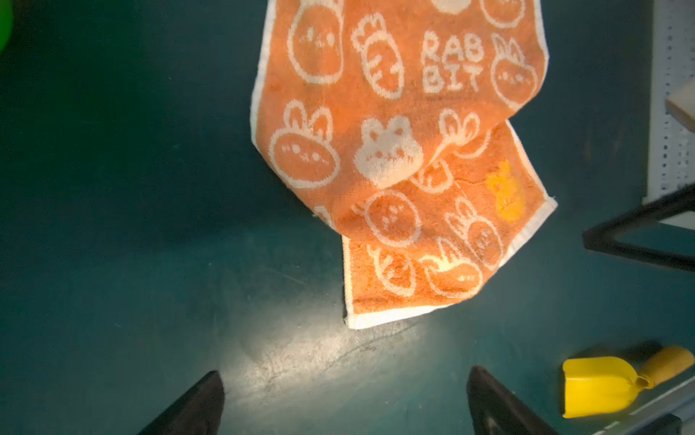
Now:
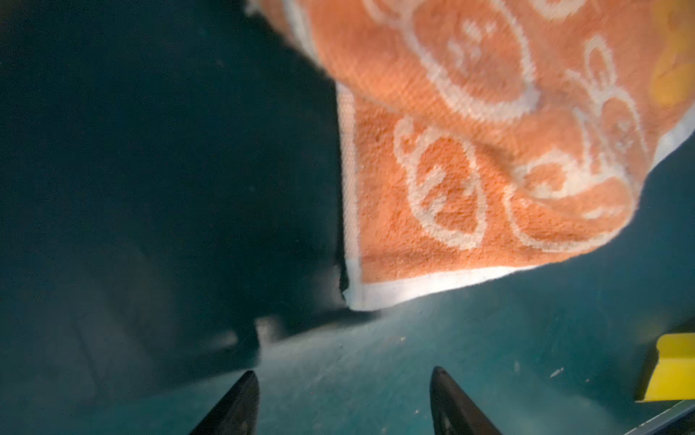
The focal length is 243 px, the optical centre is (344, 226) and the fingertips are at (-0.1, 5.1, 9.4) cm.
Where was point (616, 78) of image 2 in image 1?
[476, 212]
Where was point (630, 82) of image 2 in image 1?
[484, 213]
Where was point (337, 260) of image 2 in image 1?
[341, 301]
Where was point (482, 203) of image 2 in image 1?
[413, 273]
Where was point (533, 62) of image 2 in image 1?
[419, 218]
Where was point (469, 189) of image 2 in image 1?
[406, 266]
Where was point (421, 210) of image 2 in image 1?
[382, 276]
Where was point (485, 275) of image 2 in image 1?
[420, 310]
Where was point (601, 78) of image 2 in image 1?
[467, 213]
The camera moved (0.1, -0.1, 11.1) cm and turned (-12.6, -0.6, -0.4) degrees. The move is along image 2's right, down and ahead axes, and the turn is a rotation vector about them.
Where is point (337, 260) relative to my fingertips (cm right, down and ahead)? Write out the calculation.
Same point in image 1: (341, 301)
Lens distortion: small, but non-square pixels can throw off triangulation
Depth: about 10.2 cm
Right of the camera = (x - centre x) * depth / focal length = (337 - 344) * 10.2 / 243 = -0.3 cm
Down from the camera = (y - centre y) * depth / focal length = (260 - 226) * 10.2 / 243 = 1.4 cm
Offset = (right, down, depth) - fingertips = (-0.3, 1.4, 10.2) - (-0.1, 5.1, 9.4) = (-0.2, -3.7, 0.8) cm
Would the fingertips close on that exact spot? no
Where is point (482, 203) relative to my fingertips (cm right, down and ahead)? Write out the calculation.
Same point in image 1: (413, 273)
Lens distortion: small
Without the rotation = (413, 273) rotated by (12.6, 0.6, 0.4) degrees = (414, 220)
Parallax in x = 414 - 482 = -68 px
Pixels from centre = 414 - 344 = 70 px
Depth = (focal length * move right - pixels from centre * move ahead) / parallax = (243 * 0.1 - 70 * 11.1) / (-68) = (24.3 - 777) / (-68) = -752.7 / (-68) = 11.1 cm
Right of the camera = (x - centre x) * depth / focal length = (482 - 344) * 11.1 / 243 = 6.3 cm
Down from the camera = (y - centre y) * depth / focal length = (203 - 226) * 11.1 / 243 = -1.1 cm
Offset = (right, down, depth) - fingertips = (6.3, -1.1, 11.1) - (-0.1, 5.1, 9.4) = (6.4, -6.2, 1.7) cm
Would the fingertips close on that exact spot? no
